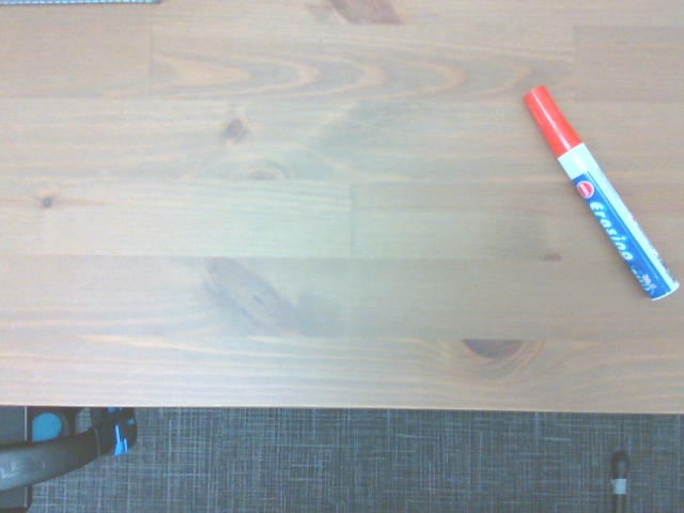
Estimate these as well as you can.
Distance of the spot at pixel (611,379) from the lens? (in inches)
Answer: Its depth is about 14.4in.
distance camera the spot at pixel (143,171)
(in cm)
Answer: 37.1cm from the camera.
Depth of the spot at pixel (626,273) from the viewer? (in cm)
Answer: Roughly 36.7cm from the viewpoint.
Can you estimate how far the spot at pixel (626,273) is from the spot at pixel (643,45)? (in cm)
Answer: approx 13.0cm
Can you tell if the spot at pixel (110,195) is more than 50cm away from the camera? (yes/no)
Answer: No.
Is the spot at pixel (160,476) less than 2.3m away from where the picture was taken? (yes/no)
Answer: Yes.
